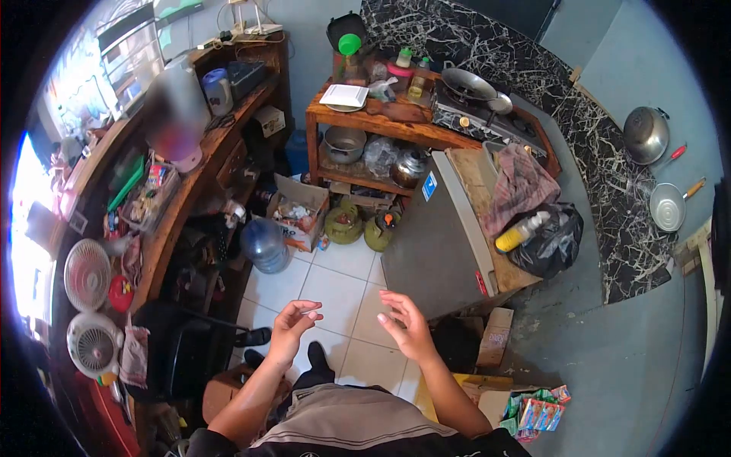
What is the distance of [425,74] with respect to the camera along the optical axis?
1043 millimetres

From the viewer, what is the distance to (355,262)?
1.679 meters

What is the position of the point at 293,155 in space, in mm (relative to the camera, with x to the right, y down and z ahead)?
(-628, -640, 1730)

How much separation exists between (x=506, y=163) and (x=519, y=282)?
356mm

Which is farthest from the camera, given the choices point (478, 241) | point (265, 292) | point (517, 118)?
point (265, 292)

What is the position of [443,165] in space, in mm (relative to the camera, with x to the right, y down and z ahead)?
(238, -233, 728)

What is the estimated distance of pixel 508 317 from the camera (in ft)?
3.972

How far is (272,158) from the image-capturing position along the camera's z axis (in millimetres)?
1505

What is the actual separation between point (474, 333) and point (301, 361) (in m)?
1.121

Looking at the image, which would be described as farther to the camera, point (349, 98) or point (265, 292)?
point (265, 292)

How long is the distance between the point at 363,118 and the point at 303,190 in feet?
2.653

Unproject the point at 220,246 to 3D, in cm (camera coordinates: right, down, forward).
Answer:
(-78.5, 5.3, 102.9)

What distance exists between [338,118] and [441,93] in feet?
1.773

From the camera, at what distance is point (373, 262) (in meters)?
1.695

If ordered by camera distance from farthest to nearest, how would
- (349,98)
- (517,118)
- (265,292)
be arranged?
(265,292)
(517,118)
(349,98)

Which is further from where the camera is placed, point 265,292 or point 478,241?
point 265,292

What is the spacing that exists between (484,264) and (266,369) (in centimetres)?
57.5

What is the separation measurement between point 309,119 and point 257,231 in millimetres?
689

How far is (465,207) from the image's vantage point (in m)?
0.654

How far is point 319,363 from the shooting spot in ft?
4.211

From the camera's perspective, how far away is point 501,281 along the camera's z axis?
22.48 inches

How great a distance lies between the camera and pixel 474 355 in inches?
53.36

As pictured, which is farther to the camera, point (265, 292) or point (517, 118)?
point (265, 292)
